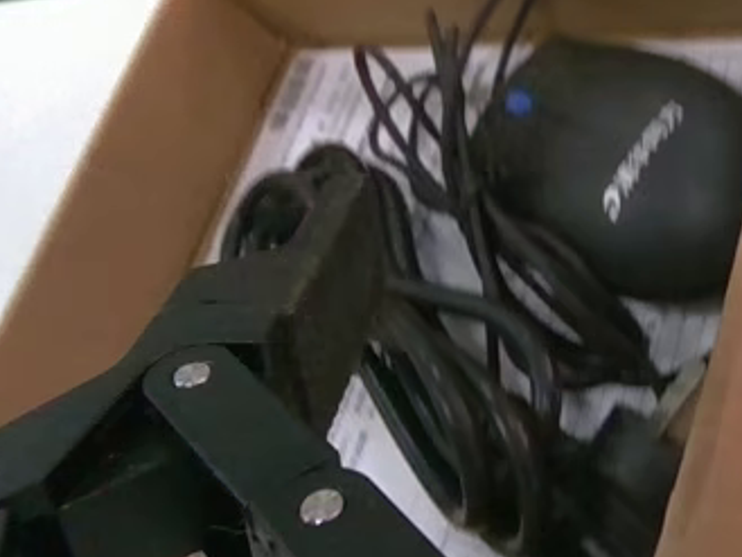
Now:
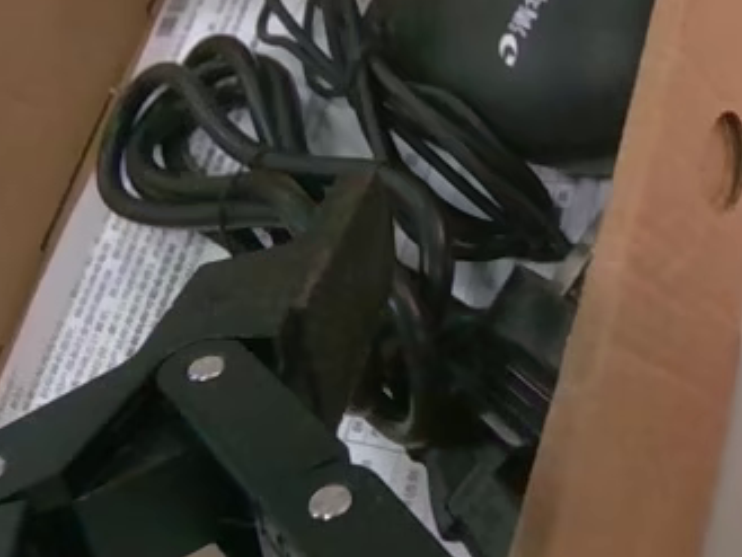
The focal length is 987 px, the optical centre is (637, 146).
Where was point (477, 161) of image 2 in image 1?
[568, 289]
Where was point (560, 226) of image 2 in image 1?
[649, 355]
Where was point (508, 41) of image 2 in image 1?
[612, 195]
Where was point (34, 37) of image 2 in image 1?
[163, 132]
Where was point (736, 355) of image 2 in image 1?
out of view
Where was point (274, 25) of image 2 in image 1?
[383, 139]
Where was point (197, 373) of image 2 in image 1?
on the gripper
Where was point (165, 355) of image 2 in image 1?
on the gripper
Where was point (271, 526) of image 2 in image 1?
on the gripper
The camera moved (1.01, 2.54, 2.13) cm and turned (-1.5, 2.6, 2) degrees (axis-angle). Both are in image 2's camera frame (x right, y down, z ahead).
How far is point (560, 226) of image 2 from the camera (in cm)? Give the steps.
Same point in image 1: (649, 355)
Lens distortion: small
Corrected for the turn = (649, 355) rotated by (1.5, -2.6, -2) degrees = (611, 328)
Shift in y = 328 - 226 = 102 px
Pixels from centre = 328 - 146 = 182 px
Depth = (focal length · move down - pixels from centre · move ahead) / shift = (987 · 2.54 - 182 · 2.13) / 102 = (2506.98 - 387.66) / 102 = 2119.32 / 102 = 20.8 cm
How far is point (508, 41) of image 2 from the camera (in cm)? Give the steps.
Same point in image 1: (612, 195)
Lens distortion: small
Corrected for the turn = (612, 195) rotated by (1.5, -2.6, -2) degrees = (568, 171)
Shift in y = 171 - 41 = 130 px
Pixels from centre = 171 - 146 = 25 px
Depth = (focal length · move down - pixels from centre · move ahead) / shift = (987 · 2.54 - 25 · 2.13) / 130 = (2506.98 - 53.25) / 130 = 2453.73 / 130 = 18.9 cm
